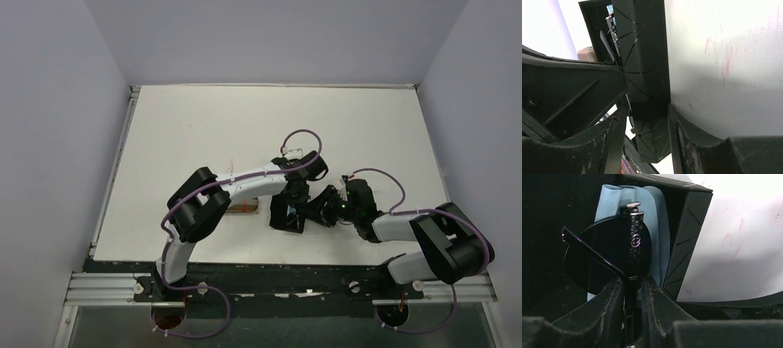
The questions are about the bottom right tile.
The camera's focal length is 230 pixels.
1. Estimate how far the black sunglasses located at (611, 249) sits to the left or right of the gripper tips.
12 mm to the left
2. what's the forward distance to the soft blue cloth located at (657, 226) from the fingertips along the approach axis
12 mm
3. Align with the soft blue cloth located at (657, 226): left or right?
right
